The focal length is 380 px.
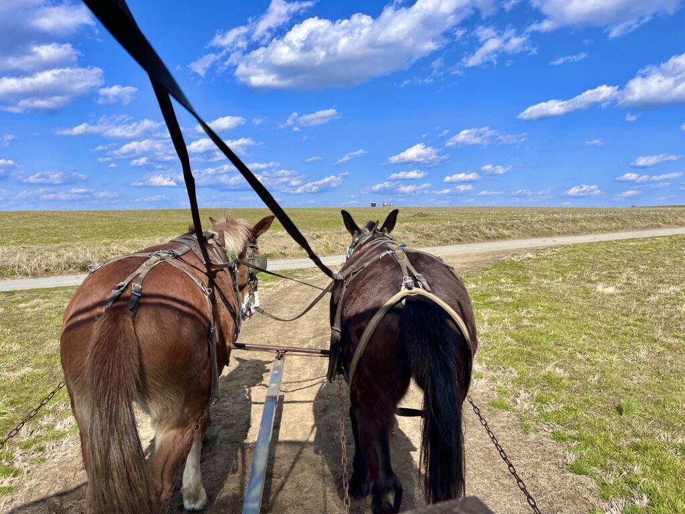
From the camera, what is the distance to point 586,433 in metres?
4.59

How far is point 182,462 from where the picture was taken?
2.77 metres

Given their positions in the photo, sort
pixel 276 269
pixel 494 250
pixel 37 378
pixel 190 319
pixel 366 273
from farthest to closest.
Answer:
1. pixel 494 250
2. pixel 276 269
3. pixel 37 378
4. pixel 366 273
5. pixel 190 319

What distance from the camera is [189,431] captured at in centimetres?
288

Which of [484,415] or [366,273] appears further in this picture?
[484,415]

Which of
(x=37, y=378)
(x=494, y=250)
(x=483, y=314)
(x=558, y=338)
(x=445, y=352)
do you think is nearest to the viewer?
(x=445, y=352)

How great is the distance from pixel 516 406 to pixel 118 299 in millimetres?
5334

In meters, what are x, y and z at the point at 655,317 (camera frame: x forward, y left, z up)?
(8.84, -7.34, -1.42)

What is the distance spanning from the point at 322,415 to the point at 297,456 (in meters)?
0.97

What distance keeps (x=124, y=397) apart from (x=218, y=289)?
4.47ft

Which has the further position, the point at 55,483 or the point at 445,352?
the point at 55,483

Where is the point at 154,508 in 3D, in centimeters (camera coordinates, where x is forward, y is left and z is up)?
(250, 125, -168)

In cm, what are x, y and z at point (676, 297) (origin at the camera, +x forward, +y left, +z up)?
(1041, -924, -112)

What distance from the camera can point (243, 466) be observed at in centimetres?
420

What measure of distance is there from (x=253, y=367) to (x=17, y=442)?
11.4 ft

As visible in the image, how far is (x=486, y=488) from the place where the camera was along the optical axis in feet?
12.5

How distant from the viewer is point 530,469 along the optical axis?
4105mm

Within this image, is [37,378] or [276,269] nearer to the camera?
[37,378]

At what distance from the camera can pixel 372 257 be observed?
12.8 ft

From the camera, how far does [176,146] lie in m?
1.80

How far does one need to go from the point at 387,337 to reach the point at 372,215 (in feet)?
242

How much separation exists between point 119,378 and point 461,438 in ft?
7.26

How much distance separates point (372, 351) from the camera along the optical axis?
109 inches
